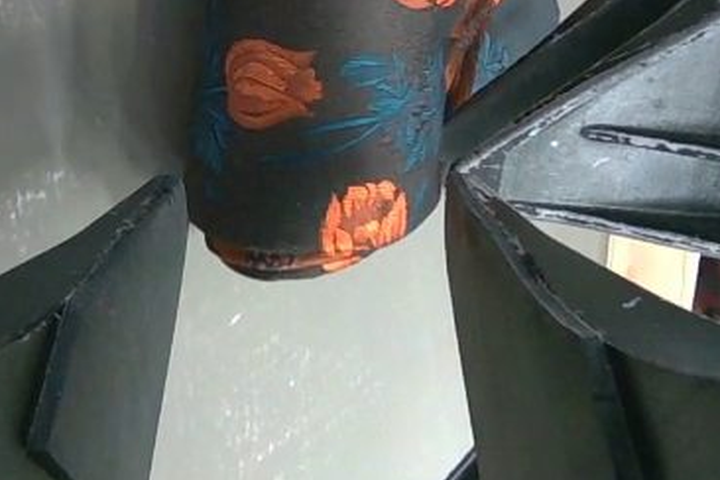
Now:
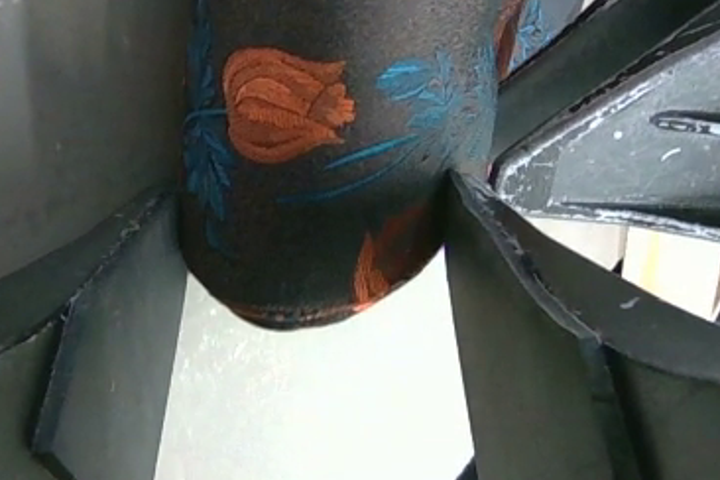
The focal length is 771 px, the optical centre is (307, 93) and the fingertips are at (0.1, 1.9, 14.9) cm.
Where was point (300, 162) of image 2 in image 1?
[279, 129]
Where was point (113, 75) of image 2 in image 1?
[140, 66]
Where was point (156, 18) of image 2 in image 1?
[176, 25]
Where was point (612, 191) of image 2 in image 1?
[551, 193]
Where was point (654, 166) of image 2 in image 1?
[585, 172]
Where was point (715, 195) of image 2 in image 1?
[638, 200]
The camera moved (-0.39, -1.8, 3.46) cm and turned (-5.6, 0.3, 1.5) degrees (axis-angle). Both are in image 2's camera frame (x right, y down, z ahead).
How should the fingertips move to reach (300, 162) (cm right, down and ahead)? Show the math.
Match in image 1: (279, 129)
Lens distortion: small
With the camera's turn undone = (279, 129) rotated by (5.6, -0.3, -1.5) degrees = (275, 54)
Shift in y = 54 − 162 = -108 px
Pixels from centre = 54 − 93 = -39 px
Depth = (focal length × move down − pixels from centre × move ahead) / shift = (771 × (-1.8) − (-39) × 3.46) / (-108) = (-1387.8 − (-134.94)) / (-108) = -1252.86 / (-108) = 11.6 cm
Right of the camera = (x − centre x) × depth / focal length = (300 − 307) × 11.6 / 771 = -0.1 cm
Down from the camera = (y − centre y) × depth / focal length = (162 − 93) × 11.6 / 771 = 1.0 cm
From the fingertips = (right, down, depth) − fingertips = (-0.1, 1.0, 11.6) − (0.1, 1.9, 14.9) = (-0.2, -0.9, -3.3) cm
Is that point where the fingertips would close? no
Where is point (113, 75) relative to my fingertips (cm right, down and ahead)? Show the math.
Match in image 1: (140, 66)
Lens distortion: small
With the camera's turn undone = (140, 66) rotated by (5.6, -0.3, -1.5) degrees = (133, -6)
Shift in y = -6 − 75 = -81 px
Pixels from centre = -6 − 93 = -99 px
Depth = (focal length × move down − pixels from centre × move ahead) / shift = (771 × (-1.8) − (-99) × 3.46) / (-81) = (-1387.8 − (-342.54)) / (-81) = -1045.26 / (-81) = 12.9 cm
Right of the camera = (x − centre x) × depth / focal length = (113 − 307) × 12.9 / 771 = -3.2 cm
Down from the camera = (y − centre y) × depth / focal length = (75 − 93) × 12.9 / 771 = -0.3 cm
From the fingertips = (right, down, depth) − fingertips = (-3.2, -0.3, 12.9) − (0.1, 1.9, 14.9) = (-3.3, -2.2, -2.0) cm
Is that point where the fingertips would close? no
